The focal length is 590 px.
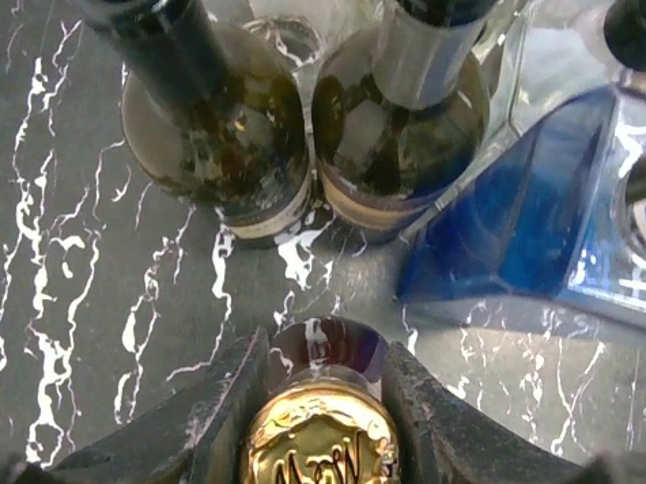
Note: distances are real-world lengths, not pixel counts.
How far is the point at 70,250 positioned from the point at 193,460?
0.387 metres

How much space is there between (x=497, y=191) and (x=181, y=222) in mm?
272

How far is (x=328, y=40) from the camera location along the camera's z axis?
38.4 centimetres

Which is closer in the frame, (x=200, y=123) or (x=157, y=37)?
(x=157, y=37)

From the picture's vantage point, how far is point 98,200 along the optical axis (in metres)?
0.427

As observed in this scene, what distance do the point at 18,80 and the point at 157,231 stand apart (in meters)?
0.153

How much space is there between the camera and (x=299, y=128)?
0.815ft

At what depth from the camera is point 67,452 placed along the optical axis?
407 mm

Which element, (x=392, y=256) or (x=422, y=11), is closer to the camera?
(x=422, y=11)

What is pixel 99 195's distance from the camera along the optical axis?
0.428 metres

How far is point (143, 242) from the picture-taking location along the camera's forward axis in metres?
0.423

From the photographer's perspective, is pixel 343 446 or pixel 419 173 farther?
pixel 419 173

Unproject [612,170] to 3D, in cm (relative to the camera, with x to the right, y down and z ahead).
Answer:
(7.0, -1.7, 14.0)

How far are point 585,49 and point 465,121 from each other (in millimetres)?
48

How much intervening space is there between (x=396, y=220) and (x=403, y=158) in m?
0.072

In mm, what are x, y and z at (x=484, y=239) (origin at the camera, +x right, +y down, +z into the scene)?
(57, -1, 206)

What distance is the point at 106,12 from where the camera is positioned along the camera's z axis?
5.29 inches

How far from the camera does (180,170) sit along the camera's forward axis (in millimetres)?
228

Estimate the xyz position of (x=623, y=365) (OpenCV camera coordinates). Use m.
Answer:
(0.214, 0.087, 0.408)

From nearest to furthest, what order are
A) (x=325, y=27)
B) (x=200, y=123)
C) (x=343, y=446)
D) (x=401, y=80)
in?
(x=343, y=446) → (x=401, y=80) → (x=200, y=123) → (x=325, y=27)

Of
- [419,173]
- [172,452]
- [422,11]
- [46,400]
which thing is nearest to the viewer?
[172,452]

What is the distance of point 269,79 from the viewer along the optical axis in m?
0.227

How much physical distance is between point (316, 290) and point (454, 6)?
0.968 ft
